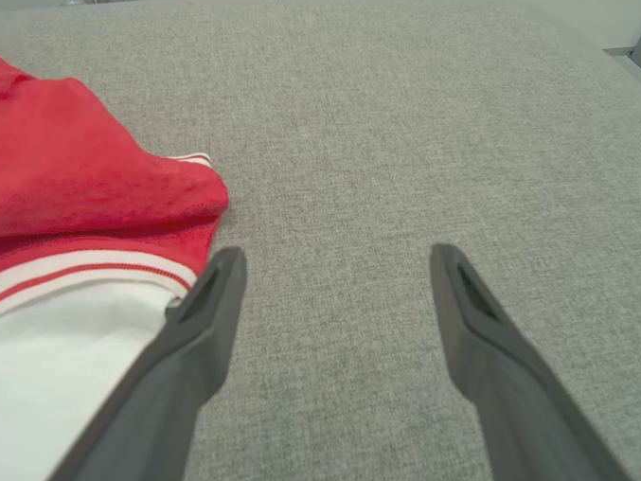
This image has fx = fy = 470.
The straight-line distance between the surface at (198, 105) and the surface at (407, 62) is 0.131m.
Between the surface at (407, 62) and the surface at (159, 311), the object deeper in the scene is the surface at (407, 62).
The distance between the camera and the surface at (195, 265) comes out to 0.170m.
Seen from the camera, the surface at (482, 201) lies at a depth of 0.212m.
The camera is separated from the surface at (275, 40) by 0.291m.
Along the camera's viewing axis, the surface at (198, 105) is 0.241m out.
Seen from the camera, the surface at (134, 252) lies at a depth of 0.161m.
